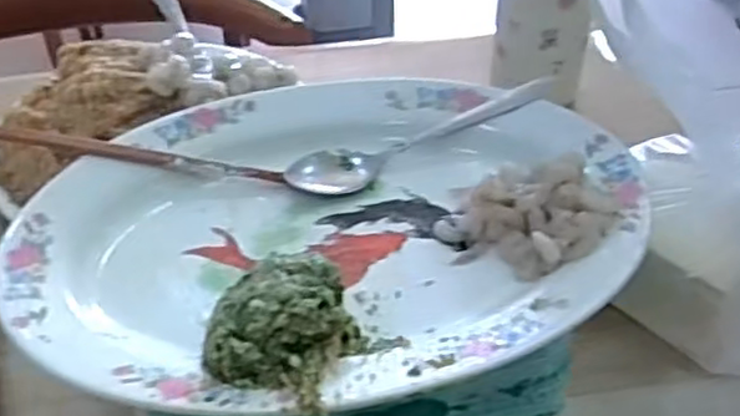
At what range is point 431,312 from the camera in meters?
0.428

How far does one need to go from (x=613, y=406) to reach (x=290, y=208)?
0.231 meters

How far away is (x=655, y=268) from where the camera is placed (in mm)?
498

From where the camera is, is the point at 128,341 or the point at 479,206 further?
the point at 479,206

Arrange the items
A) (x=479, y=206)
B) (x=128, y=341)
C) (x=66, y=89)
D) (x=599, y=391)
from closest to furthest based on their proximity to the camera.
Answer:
(x=128, y=341), (x=479, y=206), (x=599, y=391), (x=66, y=89)

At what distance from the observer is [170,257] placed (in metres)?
0.464

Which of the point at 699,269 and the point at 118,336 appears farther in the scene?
the point at 699,269

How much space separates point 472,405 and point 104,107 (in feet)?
1.045

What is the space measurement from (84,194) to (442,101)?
0.229 m

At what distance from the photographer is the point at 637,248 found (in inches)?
16.78

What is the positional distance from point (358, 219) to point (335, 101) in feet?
0.313

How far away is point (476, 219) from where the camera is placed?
1.523ft

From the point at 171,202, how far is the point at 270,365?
0.154m

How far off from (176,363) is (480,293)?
6.17 inches

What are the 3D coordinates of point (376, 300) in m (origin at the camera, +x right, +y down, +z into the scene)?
(0.004, 0.049, 0.438)

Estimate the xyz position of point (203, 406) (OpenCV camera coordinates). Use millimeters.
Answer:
(-71, 85, 358)

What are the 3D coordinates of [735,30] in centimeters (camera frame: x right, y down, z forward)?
(102.7, -49.9, 236.4)

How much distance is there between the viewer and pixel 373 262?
0.462m

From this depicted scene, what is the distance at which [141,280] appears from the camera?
1.463 ft

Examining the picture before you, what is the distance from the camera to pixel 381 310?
17.02 inches

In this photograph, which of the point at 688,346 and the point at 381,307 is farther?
the point at 688,346

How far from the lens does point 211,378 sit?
0.377m

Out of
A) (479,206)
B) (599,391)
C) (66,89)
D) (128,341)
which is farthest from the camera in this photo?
(66,89)
